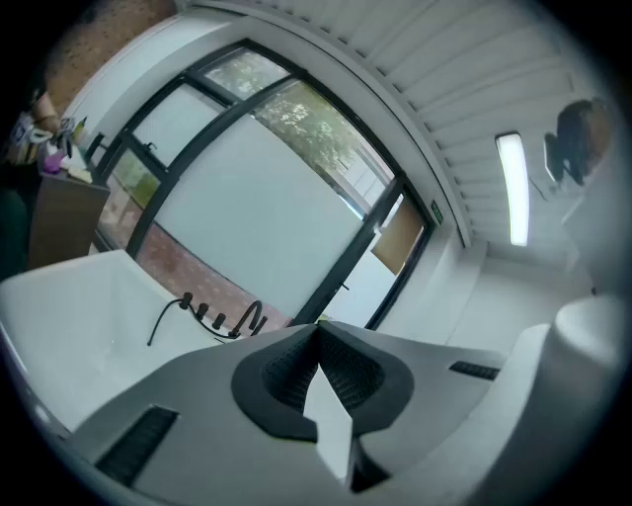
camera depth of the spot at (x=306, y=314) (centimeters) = 129
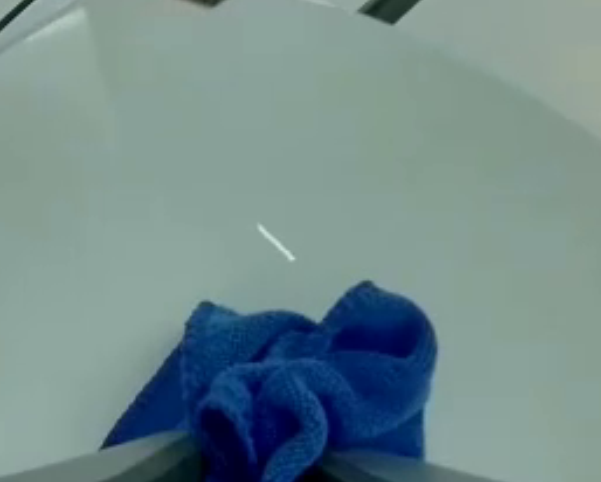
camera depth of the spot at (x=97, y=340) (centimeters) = 14
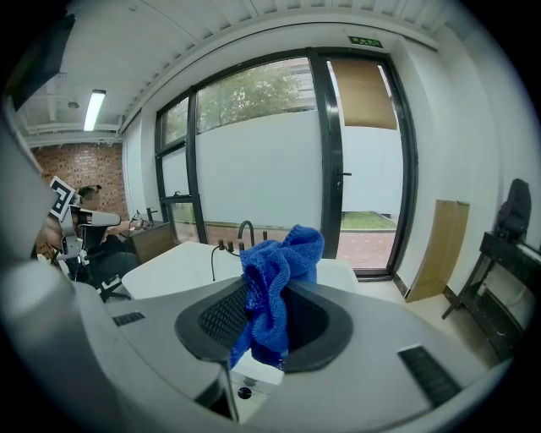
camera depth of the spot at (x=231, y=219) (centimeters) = 149
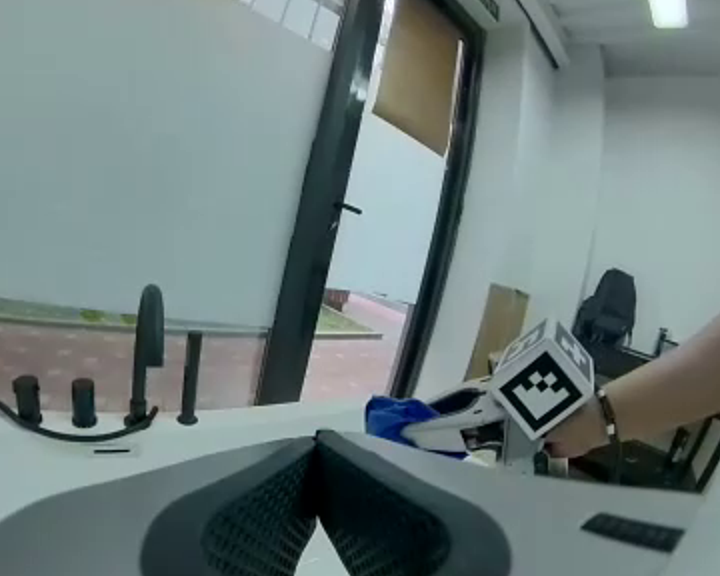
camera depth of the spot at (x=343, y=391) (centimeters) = 152
